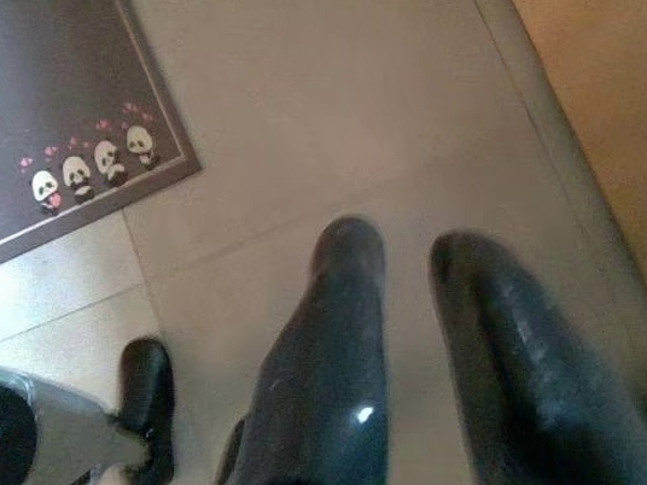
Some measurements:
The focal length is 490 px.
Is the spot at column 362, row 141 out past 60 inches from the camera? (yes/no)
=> no
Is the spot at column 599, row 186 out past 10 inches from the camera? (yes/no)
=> yes
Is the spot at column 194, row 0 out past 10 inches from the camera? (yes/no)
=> yes
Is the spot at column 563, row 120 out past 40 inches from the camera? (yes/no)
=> no
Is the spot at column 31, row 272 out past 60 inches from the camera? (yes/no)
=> no
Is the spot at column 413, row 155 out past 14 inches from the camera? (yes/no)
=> yes
